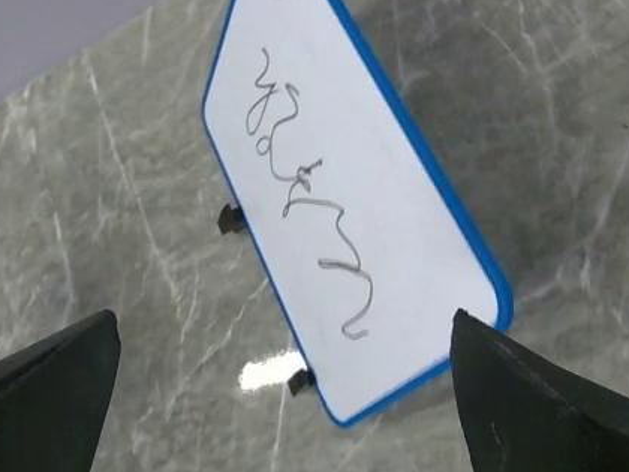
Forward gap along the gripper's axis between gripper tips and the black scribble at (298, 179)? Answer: 21.1 centimeters
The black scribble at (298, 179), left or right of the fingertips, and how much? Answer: Right by 0.1 centimeters
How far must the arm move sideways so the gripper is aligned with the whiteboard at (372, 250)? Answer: Right by 4.4 centimeters
